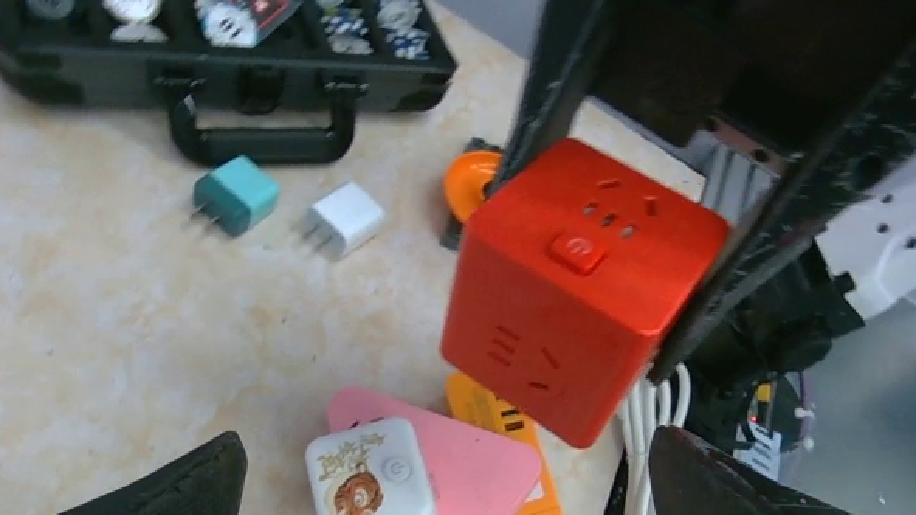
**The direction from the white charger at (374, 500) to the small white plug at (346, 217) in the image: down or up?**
Up.

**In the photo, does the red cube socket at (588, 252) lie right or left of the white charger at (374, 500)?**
Right.

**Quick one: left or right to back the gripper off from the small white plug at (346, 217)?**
Right.

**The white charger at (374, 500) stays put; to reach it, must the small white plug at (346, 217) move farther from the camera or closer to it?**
Closer.

